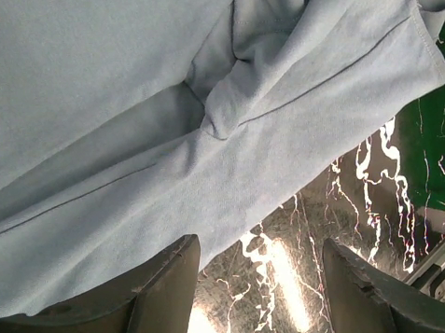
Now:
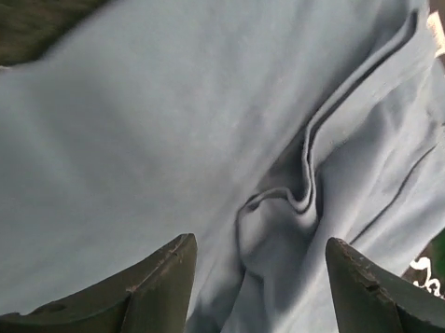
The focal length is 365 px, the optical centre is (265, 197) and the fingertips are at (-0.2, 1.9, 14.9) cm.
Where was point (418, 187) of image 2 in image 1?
[392, 51]
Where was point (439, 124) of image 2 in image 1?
out of view
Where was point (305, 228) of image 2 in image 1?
[293, 8]
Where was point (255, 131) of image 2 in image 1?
out of view
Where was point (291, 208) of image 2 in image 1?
out of view
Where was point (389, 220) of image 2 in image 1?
[365, 70]
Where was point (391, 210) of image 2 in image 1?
[368, 59]
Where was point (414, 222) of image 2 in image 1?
[387, 83]
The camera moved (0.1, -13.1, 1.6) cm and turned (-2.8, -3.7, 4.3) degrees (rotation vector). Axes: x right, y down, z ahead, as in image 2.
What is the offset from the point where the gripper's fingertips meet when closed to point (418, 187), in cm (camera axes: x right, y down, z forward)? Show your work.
Same point in image 1: (392, 51)
Lens distortion: small
Corrected for the turn = (392, 51) rotated by (2.8, 3.7, -4.3) degrees = (410, 15)
Parallax in y = 15 − 187 = -172 px
Pixels from centre = 15 − 197 = -182 px
Depth = (focal length × move down − pixels from centre × move ahead) / parallax = (365 × (-13.1) − (-182) × 1.6) / (-172) = (-4781.5 − (-291.2)) / (-172) = -4490.3 / (-172) = 26.1 cm
Right of the camera = (x − centre x) × depth / focal length = (418 − 265) × 26.1 / 365 = 10.9 cm
Down from the camera = (y − centre y) × depth / focal length = (187 − 197) × 26.1 / 365 = -0.7 cm
From the fingertips = (right, down, depth) − fingertips = (10.9, -0.7, 26.1) − (-0.2, 1.9, 14.9) = (11.1, -2.6, 11.2) cm
Would closing now pinch that exact spot? no
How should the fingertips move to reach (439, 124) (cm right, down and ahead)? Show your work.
Same point in image 1: out of view, so can't triangulate
Depth by eye ≈ 25.9 cm
Right of the camera ≈ 12.5 cm
Down from the camera ≈ -5.2 cm
From the fingertips = (right, down, depth) − fingertips = (12.5, -5.2, 25.9) − (-0.2, 1.9, 14.9) = (12.7, -7.1, 11.0) cm
Would closing now pinch that exact spot? no
